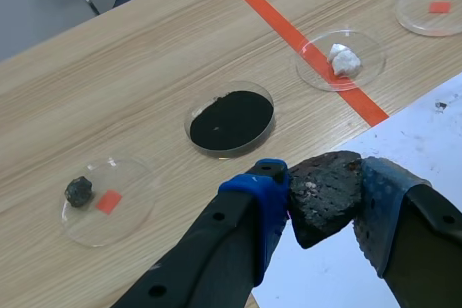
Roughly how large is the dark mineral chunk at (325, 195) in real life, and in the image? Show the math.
Physical span ≈ 2.6 cm
Edge pixels: (325, 154), (325, 237)
Span in the image = 237 − 154 = 83 px
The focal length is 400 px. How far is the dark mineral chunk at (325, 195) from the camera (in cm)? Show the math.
Distance = focal length × physical span / span in the image = 400 × 2.6 / 83 = 12.5 cm
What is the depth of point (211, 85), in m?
0.422
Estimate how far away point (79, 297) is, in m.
0.312
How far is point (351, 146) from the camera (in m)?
0.348
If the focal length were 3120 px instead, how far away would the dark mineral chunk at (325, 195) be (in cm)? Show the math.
Distance = focal length × physical span / span in the image = 3120 × 2.6 / 83 = 97.7 cm
